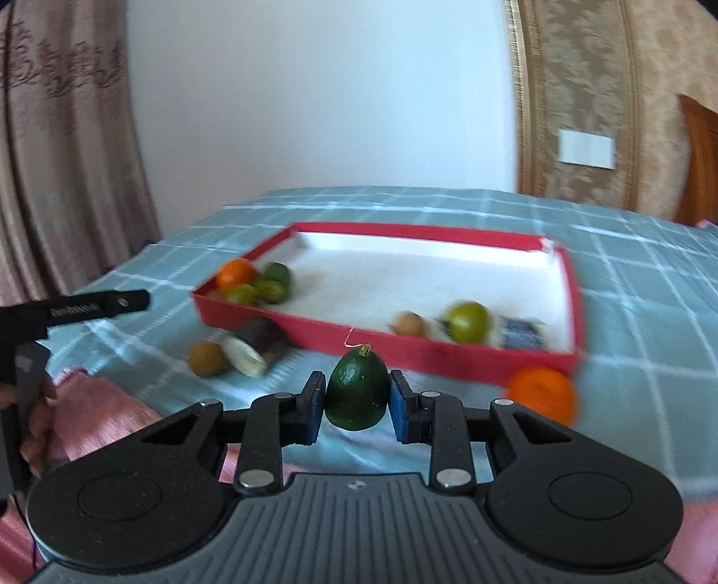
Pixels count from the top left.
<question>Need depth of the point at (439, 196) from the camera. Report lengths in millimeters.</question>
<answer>604 millimeters</answer>
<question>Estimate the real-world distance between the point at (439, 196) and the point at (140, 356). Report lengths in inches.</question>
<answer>21.8 inches</answer>
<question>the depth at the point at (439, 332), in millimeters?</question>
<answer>255 millimeters</answer>
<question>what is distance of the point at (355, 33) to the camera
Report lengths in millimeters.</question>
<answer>711 millimeters</answer>
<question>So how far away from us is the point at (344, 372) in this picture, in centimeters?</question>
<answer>12.2 centimeters</answer>
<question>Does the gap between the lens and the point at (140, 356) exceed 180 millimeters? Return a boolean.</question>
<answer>True</answer>
